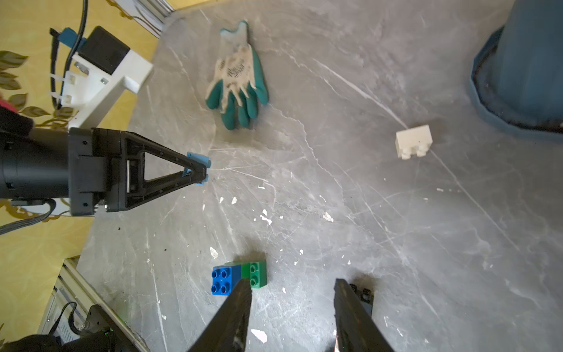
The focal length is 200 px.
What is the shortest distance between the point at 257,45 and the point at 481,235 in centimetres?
44.5

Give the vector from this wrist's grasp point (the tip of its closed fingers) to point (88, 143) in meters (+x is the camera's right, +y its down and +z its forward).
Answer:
(-0.151, -0.074, 0.054)

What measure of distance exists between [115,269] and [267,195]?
0.414 m

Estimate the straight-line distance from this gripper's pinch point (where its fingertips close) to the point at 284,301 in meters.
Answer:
0.208

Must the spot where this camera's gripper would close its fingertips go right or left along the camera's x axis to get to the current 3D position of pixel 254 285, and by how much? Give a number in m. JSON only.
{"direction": "left", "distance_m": 0.047}

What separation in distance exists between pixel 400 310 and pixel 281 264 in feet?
0.491

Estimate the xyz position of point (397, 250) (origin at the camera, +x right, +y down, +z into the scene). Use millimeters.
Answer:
(127, 79, 231)

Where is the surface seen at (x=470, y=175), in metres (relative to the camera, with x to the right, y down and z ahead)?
(0.200, -0.002, 0.217)

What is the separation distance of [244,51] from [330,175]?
0.284 meters

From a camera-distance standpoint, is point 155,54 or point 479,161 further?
point 155,54

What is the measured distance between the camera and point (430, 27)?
268mm

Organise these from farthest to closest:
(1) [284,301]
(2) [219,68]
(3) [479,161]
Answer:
(2) [219,68] → (1) [284,301] → (3) [479,161]

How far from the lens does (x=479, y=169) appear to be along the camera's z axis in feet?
0.707

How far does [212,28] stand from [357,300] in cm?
58.4

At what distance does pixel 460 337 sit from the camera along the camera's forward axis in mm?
194

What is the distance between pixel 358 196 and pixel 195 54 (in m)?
0.492

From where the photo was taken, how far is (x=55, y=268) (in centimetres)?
52.9

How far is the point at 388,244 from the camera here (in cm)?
23.6

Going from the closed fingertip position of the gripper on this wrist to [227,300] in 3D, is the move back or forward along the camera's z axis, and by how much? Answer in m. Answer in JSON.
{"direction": "back", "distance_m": 0.017}

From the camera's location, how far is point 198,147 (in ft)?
1.346

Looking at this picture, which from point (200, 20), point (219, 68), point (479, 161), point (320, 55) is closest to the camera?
point (479, 161)

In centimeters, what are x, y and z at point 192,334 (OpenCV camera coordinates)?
(-15.6, 24.0, 32.4)

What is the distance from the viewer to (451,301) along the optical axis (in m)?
0.202

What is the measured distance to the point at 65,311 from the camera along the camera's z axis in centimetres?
47.6

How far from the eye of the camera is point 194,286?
0.342m

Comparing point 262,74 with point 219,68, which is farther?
point 219,68

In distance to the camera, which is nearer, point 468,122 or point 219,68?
point 468,122
